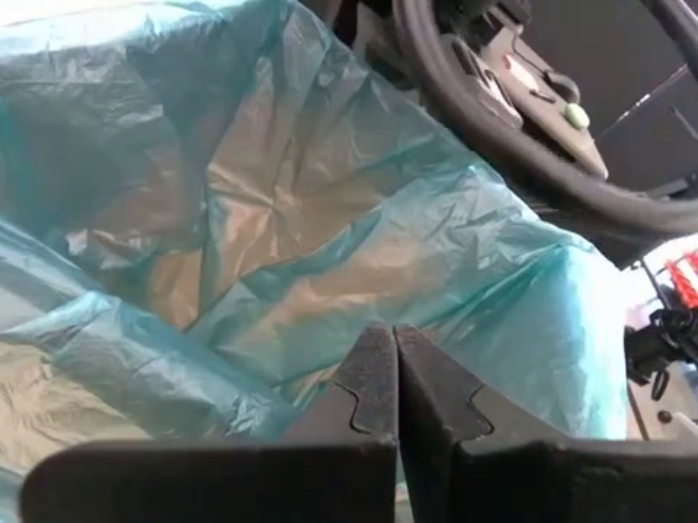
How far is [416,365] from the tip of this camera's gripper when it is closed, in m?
0.028

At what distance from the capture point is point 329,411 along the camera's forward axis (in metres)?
0.064

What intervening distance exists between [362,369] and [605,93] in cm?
263.4

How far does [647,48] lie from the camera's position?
2.100 meters

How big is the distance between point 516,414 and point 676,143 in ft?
9.250

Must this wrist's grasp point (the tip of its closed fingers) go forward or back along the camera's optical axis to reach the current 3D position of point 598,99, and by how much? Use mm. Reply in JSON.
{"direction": "forward", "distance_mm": 2163}

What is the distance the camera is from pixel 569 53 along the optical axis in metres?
2.172

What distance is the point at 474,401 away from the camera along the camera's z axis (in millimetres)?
68

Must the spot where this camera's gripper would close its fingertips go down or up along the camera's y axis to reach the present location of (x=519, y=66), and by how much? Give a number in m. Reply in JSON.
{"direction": "up", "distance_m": 0.436}

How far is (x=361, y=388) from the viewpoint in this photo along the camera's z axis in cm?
7.2

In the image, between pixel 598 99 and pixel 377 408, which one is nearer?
pixel 377 408

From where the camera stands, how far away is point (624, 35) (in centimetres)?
208.6

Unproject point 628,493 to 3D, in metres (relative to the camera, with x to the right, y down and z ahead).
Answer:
(0.022, 0.018, 0.036)

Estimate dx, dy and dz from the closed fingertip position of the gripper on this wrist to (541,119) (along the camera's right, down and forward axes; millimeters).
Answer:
(350, -286, 769)

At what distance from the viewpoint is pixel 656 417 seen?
2486 millimetres

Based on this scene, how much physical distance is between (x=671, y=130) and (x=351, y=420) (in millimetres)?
2792

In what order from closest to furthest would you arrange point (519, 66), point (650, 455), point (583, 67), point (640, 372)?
point (650, 455), point (640, 372), point (519, 66), point (583, 67)

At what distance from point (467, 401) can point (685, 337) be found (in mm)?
824

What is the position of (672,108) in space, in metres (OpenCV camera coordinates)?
(1.539, -0.729, 2.211)

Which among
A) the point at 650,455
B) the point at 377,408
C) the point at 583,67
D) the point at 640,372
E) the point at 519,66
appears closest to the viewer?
the point at 650,455

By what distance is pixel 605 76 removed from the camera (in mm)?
2203

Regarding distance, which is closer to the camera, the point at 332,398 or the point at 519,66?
the point at 332,398

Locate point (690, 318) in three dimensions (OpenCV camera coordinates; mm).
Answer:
(528, 89, 717)

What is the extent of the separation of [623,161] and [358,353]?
278.4cm

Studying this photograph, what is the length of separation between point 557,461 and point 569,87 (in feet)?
4.279

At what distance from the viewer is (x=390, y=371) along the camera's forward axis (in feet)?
0.257

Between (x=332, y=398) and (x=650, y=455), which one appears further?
(x=332, y=398)
